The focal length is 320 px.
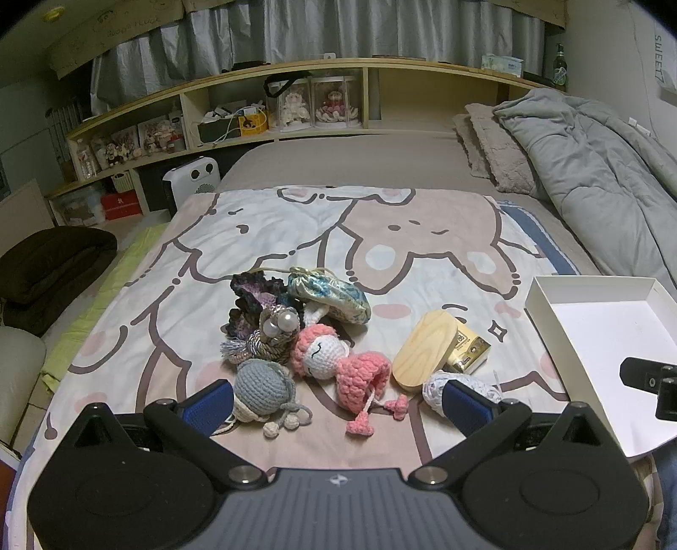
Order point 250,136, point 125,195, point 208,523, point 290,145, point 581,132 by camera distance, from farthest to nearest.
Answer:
point 125,195
point 250,136
point 290,145
point 581,132
point 208,523

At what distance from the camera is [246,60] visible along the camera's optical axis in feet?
3.493

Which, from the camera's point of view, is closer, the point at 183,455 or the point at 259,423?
the point at 183,455

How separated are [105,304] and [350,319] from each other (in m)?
0.633

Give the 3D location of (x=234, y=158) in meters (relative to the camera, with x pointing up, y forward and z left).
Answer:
(0.601, 1.104, 0.411)

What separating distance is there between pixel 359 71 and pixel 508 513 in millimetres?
1227

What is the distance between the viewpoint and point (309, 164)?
0.826 metres

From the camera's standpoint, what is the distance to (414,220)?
0.568 m

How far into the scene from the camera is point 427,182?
2.444 feet

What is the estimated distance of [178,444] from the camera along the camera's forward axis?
0.225ft

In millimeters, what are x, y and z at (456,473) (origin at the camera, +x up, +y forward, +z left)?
(-36, 60, -26)

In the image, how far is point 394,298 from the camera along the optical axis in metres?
0.415

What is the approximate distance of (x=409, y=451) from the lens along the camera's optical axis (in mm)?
261

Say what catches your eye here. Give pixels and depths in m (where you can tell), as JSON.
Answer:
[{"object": "gold packet", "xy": [469, 352], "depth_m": 0.319}, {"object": "grey crochet ball", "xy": [263, 387], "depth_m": 0.264}, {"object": "dark folded blanket", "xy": [50, 262]}, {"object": "blue brocade pouch", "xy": [334, 296], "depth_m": 0.319}, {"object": "wooden shelf", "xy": [416, 99], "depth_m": 1.122}, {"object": "pink crochet doll", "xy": [339, 364], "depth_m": 0.296}]

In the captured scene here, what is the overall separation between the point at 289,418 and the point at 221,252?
333 mm

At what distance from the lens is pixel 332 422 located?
0.285 meters

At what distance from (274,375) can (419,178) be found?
68.3cm

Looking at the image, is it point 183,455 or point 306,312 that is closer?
point 183,455
